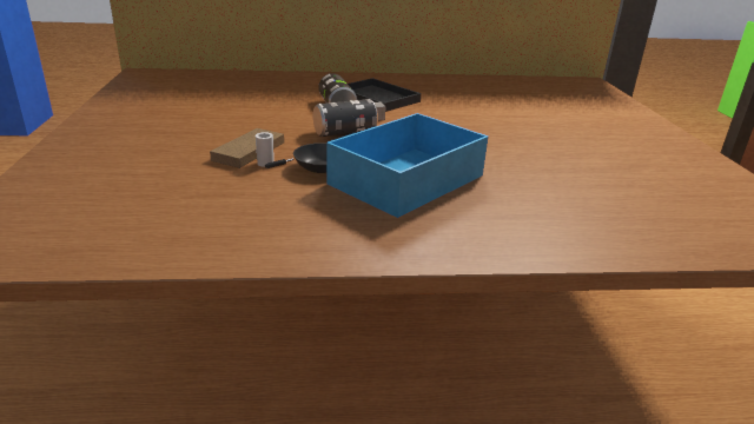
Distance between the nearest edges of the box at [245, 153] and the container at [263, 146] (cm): 1.1
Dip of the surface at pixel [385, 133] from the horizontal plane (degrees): 90
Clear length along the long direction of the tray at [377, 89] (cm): 16.2
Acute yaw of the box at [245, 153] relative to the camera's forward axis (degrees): 24
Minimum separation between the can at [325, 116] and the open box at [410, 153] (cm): 10.5
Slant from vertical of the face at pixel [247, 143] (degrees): 90
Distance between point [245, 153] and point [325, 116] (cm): 19.0
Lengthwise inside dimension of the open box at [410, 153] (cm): 22.7
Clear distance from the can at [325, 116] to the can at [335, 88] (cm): 6.2
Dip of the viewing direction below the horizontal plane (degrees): 28
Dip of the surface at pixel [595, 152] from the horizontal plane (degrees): 0
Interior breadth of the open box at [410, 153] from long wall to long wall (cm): 15.4
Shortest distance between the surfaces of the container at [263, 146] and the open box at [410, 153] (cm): 12.4
